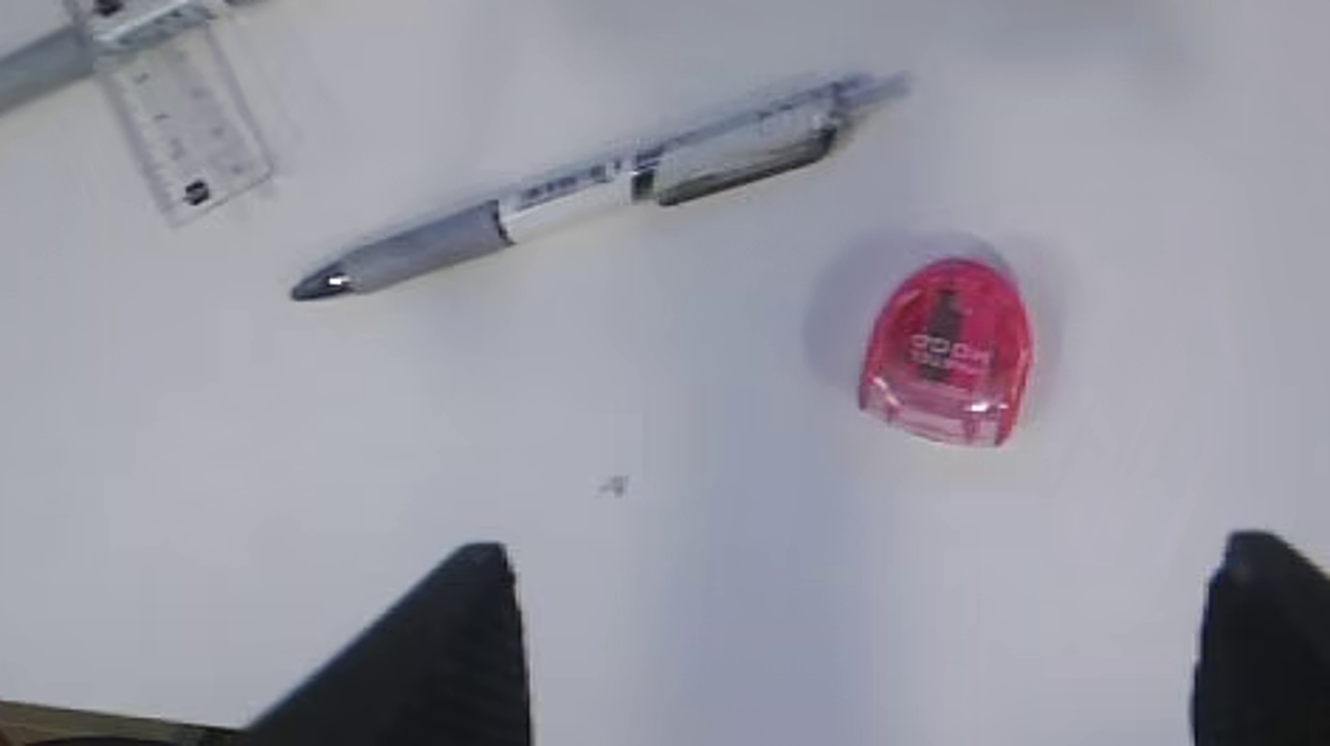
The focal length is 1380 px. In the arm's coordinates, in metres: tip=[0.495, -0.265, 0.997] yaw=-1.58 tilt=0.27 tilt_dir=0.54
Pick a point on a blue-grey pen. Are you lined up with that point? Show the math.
Blue-grey pen: pixel (793, 130)
Spot straight below the gripper: (958, 222)
Error right in the picture ≈ -0.037 m
Error up in the picture ≈ 0.022 m
Picture right, in the arm's axes = (cos(yaw), sin(yaw)) = (cos(-1.58), sin(-1.58)) = (-0.009, -1.000)
Picture up, in the arm's axes = (-sin(yaw), cos(yaw)) = (1.000, -0.009)
Move = error right × picture right + error up × picture up = -0.037 × (-0.009, -1.000) + 0.022 × (1.000, -0.009) = (0.022, 0.037) m
Goal = tip + move = (0.495, -0.265) + (0.022, 0.037) = (0.517, -0.228) m
Distance to move = √(0.022² + 0.037²) = 0.043 m
Lined up (within 0.02 m)? 0.043 ≥ 0.02, so no
